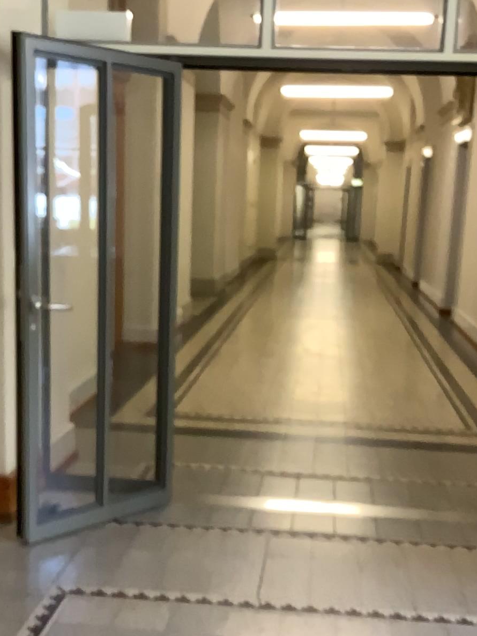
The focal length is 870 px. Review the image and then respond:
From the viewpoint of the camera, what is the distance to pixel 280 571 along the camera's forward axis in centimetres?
354

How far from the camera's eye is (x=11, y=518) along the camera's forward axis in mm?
3863

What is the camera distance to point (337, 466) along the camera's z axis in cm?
492

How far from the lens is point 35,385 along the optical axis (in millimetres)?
3620

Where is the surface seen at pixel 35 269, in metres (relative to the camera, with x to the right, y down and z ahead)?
(-0.82, -0.19, 3.52)

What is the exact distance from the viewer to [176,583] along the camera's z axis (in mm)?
3405

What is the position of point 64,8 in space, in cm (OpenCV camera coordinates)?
(-89, -157, 450)

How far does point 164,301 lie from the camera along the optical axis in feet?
14.1

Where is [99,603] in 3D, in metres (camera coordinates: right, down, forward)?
(-0.52, 1.07, 3.22)

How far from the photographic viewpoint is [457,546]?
386cm

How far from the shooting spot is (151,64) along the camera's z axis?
13.1 feet

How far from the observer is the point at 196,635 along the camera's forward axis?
299 cm

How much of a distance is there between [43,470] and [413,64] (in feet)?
8.24
